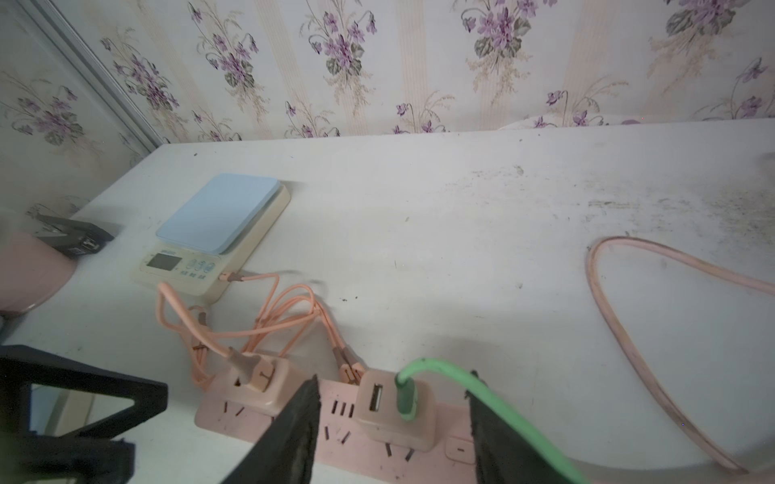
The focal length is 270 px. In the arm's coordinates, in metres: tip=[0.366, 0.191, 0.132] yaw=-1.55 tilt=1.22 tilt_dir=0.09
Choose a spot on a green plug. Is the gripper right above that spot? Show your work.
Green plug: pixel (407, 397)
Where the gripper would land: (413, 431)
Offset right in the image ~ 0.001 m
Offset up in the image ~ 0.009 m
Image right, in the arm's axes = (cos(yaw), sin(yaw)) = (cos(-1.55), sin(-1.55)) = (0.021, -1.000)
Image up, in the arm's axes = (-sin(yaw), cos(yaw)) = (1.000, 0.021)
Move = offset right * image right + offset up * image up = 0.001 * (0.021, -1.000) + 0.009 * (1.000, 0.021) = (0.009, -0.001) m
New position = tip + move = (0.366, 0.191) + (0.009, -0.001) = (0.375, 0.190) m
Length of the move = sqrt(0.009**2 + (-0.001)**2) = 0.009 m
Lined up (within 0.02 m)? 0.009 < 0.02, so yes
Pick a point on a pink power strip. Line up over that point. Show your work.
Pink power strip: pixel (345, 449)
Where the gripper would land: (413, 431)
Offset right in the image ~ -0.048 m
Offset up in the image ~ -0.001 m
Image right, in the arm's axes = (cos(yaw), sin(yaw)) = (cos(-1.55), sin(-1.55)) = (0.021, -1.000)
Image up, in the arm's axes = (-sin(yaw), cos(yaw)) = (1.000, 0.021)
Move = offset right * image right + offset up * image up = -0.048 * (0.021, -1.000) + (-0.001) * (1.000, 0.021) = (-0.002, 0.048) m
New position = tip + move = (0.366, 0.191) + (-0.002, 0.048) = (0.364, 0.239) m
Length of the move = sqrt((-0.002)**2 + 0.048**2) = 0.048 m
Already lined up (within 0.02 m)? 0.048 >= 0.02, so no
